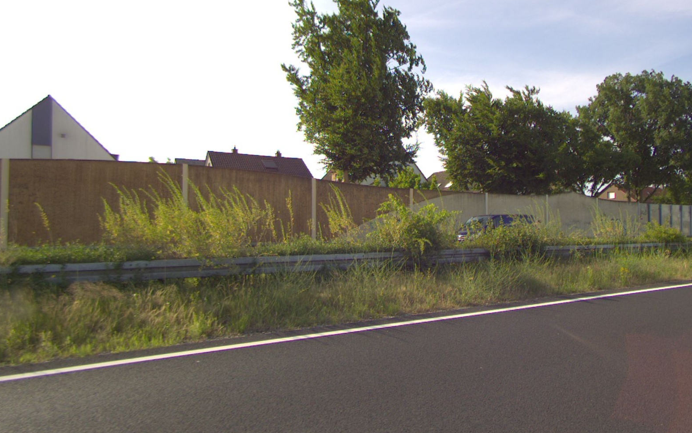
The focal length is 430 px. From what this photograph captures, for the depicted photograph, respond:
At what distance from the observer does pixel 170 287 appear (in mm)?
6819

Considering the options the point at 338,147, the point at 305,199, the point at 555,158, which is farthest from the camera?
the point at 555,158

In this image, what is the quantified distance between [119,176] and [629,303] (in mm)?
17898

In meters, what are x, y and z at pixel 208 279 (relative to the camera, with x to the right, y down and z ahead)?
(-2.33, 1.02, 7.60)

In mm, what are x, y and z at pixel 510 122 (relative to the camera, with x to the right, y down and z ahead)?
(14314, -7876, 36851)

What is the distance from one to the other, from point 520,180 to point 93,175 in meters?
28.9

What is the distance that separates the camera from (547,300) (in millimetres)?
7441

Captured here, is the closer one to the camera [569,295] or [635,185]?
[569,295]

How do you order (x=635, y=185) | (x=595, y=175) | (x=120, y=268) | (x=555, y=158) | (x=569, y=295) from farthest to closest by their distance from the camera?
(x=635, y=185), (x=595, y=175), (x=555, y=158), (x=569, y=295), (x=120, y=268)

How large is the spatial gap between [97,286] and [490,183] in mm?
31734

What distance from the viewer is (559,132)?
35.9 metres

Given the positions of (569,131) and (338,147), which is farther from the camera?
(569,131)

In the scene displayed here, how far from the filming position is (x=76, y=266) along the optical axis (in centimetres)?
674

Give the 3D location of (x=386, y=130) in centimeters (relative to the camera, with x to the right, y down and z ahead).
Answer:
(288, -579, 3030)

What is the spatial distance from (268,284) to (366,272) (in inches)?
63.8

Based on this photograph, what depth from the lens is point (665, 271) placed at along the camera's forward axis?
11.1 meters

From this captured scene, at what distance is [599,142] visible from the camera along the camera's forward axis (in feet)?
134

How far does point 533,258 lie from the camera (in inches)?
418

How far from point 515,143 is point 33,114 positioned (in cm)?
3612

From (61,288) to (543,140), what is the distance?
3686cm

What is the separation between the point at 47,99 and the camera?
111ft

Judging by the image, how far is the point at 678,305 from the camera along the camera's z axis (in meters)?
7.00

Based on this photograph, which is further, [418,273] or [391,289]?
[418,273]
